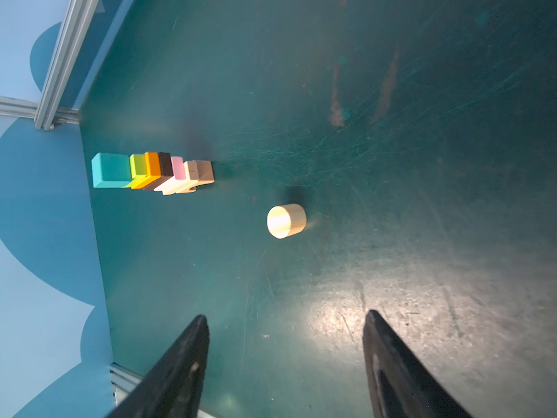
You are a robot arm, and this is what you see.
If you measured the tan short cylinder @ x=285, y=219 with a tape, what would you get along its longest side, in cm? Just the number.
4.1

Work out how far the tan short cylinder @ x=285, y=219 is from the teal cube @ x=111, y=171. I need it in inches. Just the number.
7.9

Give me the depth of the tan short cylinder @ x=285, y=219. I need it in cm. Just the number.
23.0

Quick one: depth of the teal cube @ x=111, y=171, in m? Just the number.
0.258

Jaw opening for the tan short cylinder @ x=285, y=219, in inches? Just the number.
1.1

